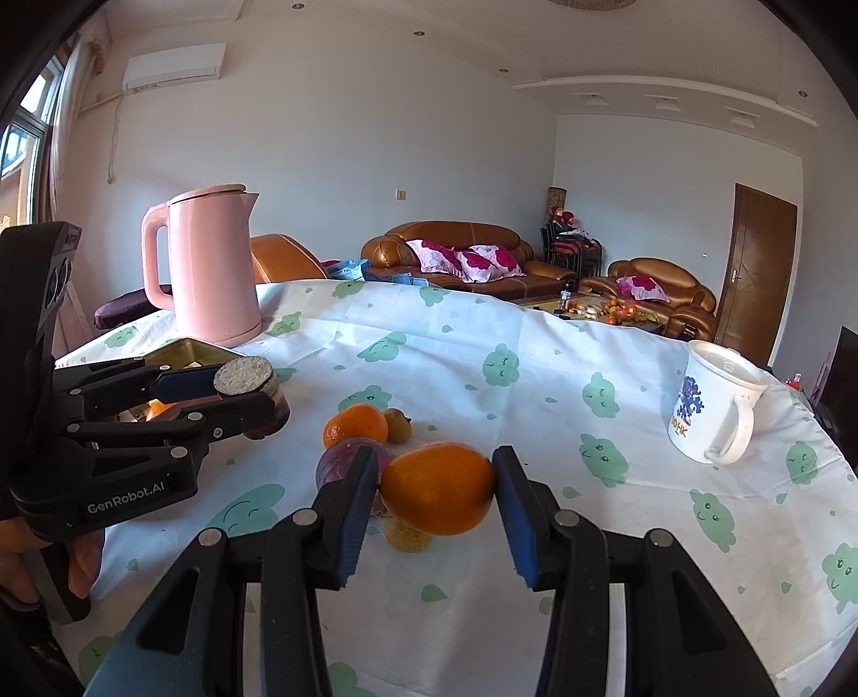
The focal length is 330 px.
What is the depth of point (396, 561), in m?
0.16
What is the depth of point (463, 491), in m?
0.10
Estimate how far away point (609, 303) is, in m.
1.91
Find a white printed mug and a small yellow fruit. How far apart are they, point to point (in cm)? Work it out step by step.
White printed mug: pixel (710, 427), depth ~ 21.6 cm
Small yellow fruit: pixel (397, 422), depth ~ 25.0 cm
Offset across the image ~ 27.9 cm
Depth offset = 25.0 - 21.6 = 3.4 cm
Total distance = sqrt(offset across the image**2 + depth offset**2) = sqrt(27.9**2 + 3.4**2) = 28.1 cm
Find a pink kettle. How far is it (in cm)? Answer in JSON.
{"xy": [215, 306], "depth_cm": 37.1}
